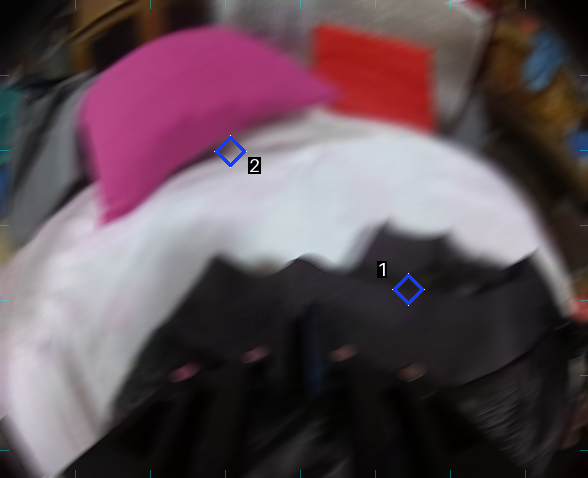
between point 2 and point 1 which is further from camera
Point 2 sits farther back.
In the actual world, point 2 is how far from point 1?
I get 31.4 cm.
